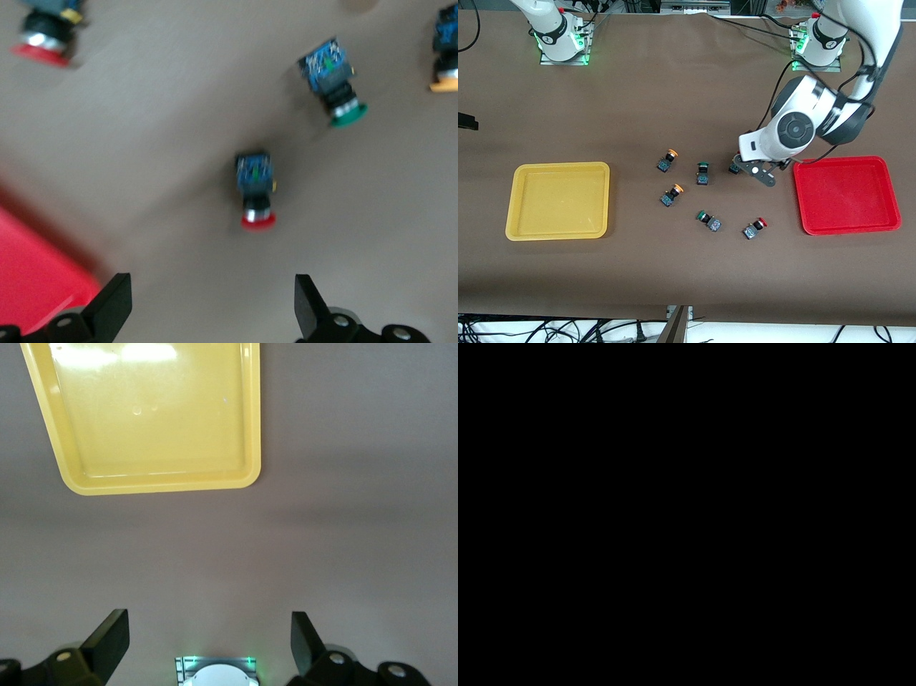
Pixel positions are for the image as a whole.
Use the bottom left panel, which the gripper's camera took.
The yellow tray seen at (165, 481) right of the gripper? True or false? False
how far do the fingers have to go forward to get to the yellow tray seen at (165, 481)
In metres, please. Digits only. 0.320
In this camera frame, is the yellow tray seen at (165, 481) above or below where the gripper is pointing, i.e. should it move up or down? up
